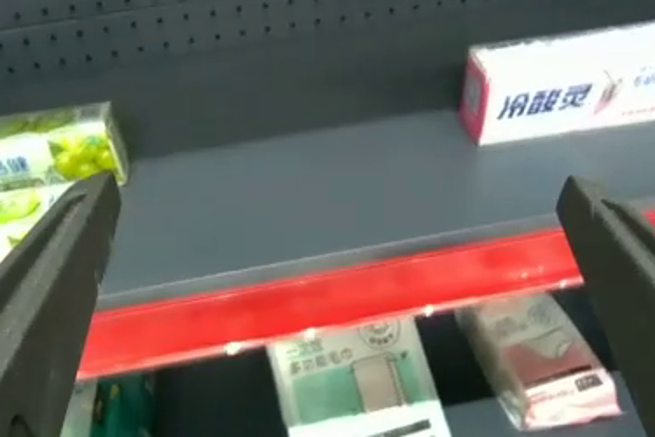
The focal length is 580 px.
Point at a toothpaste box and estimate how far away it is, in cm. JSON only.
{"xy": [652, 70], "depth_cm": 38.5}
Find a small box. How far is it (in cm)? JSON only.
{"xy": [551, 381], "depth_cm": 67.6}
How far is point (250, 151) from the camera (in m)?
0.440
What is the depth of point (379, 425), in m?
0.629
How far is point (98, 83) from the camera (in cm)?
54.6
